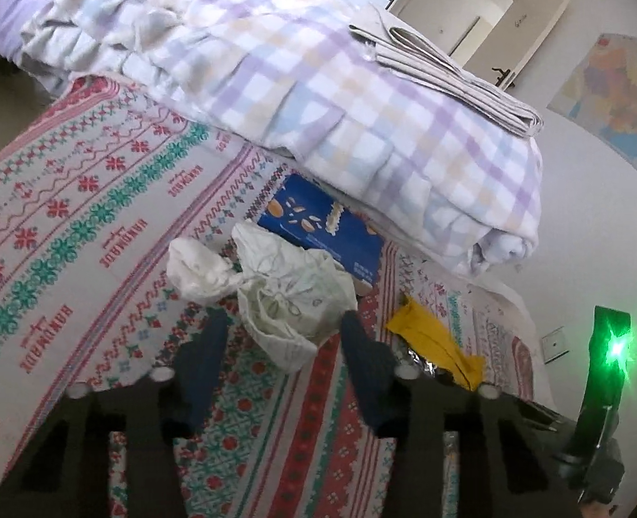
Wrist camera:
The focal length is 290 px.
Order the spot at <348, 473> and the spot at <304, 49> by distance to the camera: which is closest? The spot at <348, 473>
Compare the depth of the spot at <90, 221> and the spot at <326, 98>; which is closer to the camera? The spot at <90, 221>
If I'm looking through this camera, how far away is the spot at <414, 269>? Roughly 28.3 centimeters
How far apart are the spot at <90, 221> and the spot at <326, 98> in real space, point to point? Roughly 18.1 centimeters
